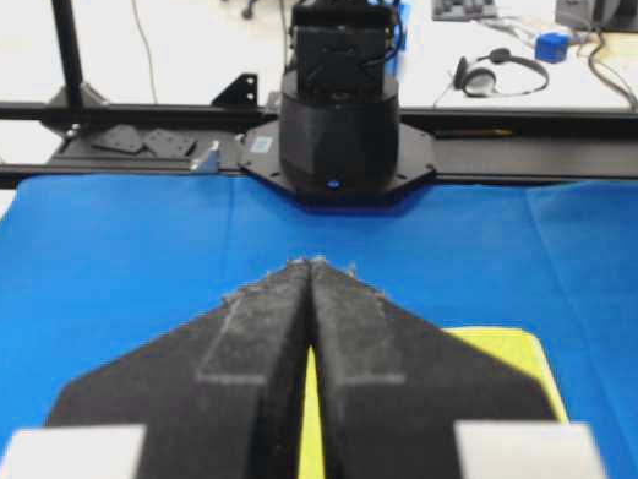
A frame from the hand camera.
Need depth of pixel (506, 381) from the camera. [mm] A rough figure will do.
Around 90 mm.
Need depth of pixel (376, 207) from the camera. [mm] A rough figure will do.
Around 722 mm.
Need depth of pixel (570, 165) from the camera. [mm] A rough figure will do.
Around 801 mm.
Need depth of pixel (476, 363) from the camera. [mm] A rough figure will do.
Around 96 mm.
